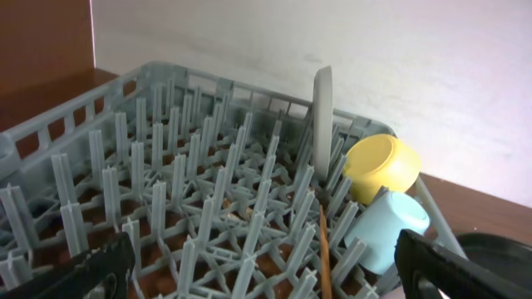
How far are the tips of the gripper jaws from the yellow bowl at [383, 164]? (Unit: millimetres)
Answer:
335 mm from the fingertips.
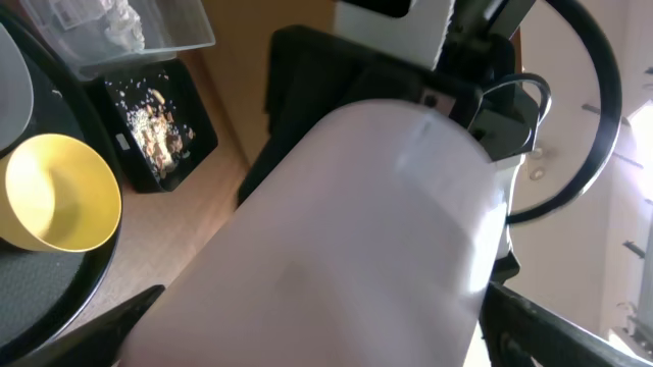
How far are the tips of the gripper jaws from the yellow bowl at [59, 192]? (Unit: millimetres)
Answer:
395 mm from the fingertips.
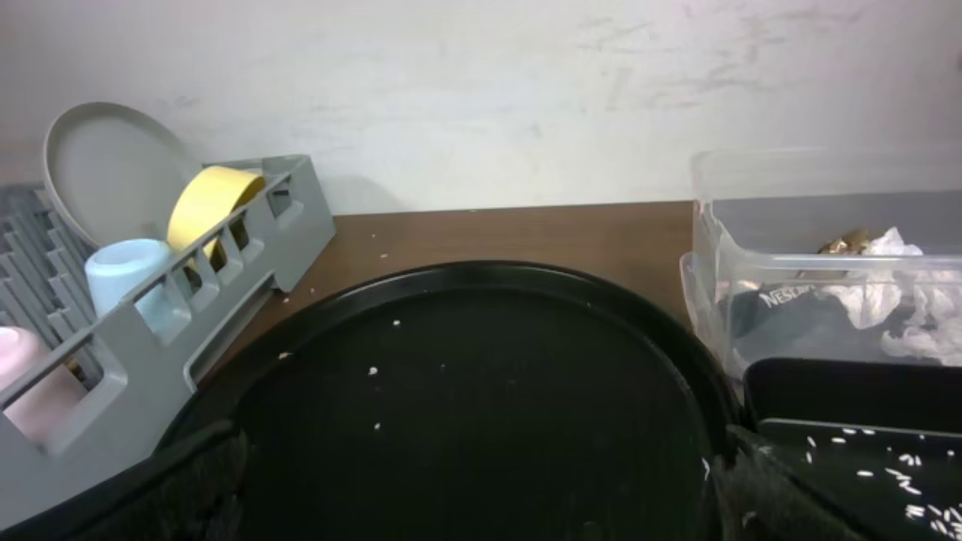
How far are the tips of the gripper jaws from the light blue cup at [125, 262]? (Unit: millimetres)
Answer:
392 mm from the fingertips.
